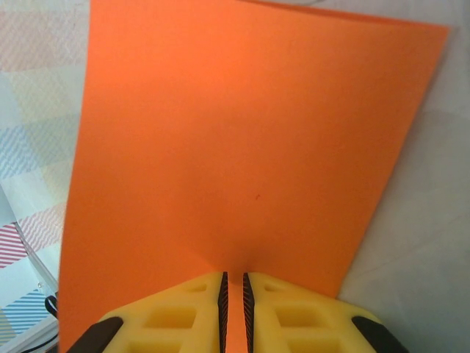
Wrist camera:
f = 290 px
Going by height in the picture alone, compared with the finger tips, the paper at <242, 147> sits higher.
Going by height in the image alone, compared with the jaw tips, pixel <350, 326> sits lower.
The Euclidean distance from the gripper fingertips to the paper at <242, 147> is 0.047 m.
